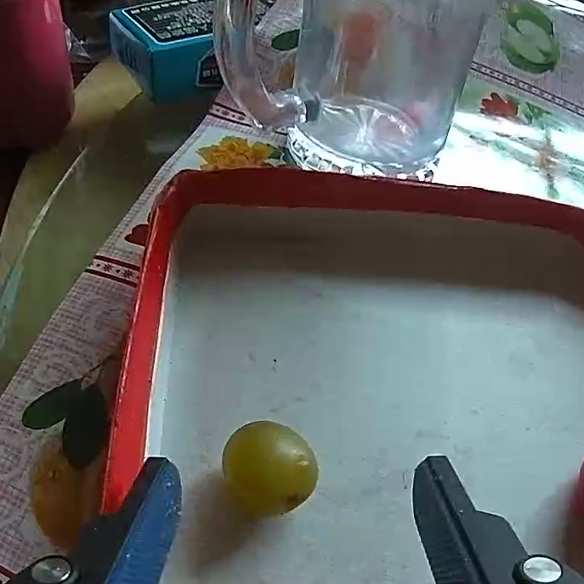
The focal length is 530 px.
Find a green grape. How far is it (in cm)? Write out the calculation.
Position in the image: (270, 466)
Opposite edges: (260, 421), (279, 514)
Apparent size = √((279 − 260)² + (514 − 421)²) = 95 px
Real size ≈ 2.7 cm
Depth = focal length × real size ÷ apparent size = 530 × 2.7 ÷ 95 = 15.1 cm
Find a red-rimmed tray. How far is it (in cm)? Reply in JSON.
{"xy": [144, 319], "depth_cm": 15.7}
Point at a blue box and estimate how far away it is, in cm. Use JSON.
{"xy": [176, 38], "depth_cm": 25.9}
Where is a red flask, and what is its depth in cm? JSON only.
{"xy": [10, 38], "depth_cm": 23.6}
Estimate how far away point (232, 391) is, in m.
0.17
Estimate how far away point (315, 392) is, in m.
0.18
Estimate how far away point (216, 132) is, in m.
0.26
